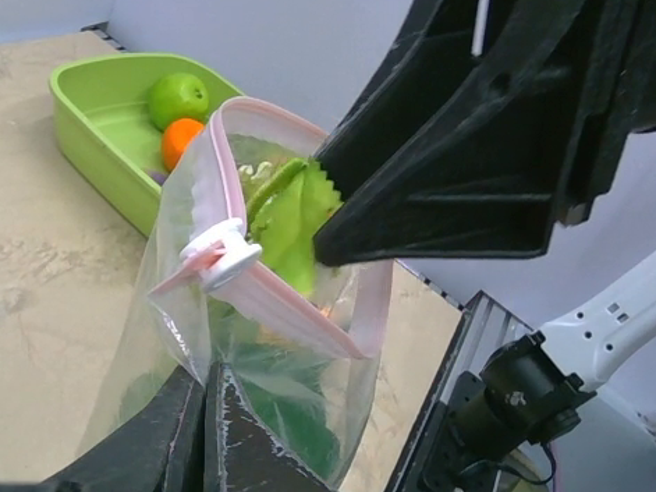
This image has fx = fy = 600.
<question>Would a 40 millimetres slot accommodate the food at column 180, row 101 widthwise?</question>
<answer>nope</answer>
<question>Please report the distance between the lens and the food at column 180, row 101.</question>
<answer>The estimated depth of the food at column 180, row 101 from the camera is 30.0 inches.</answer>
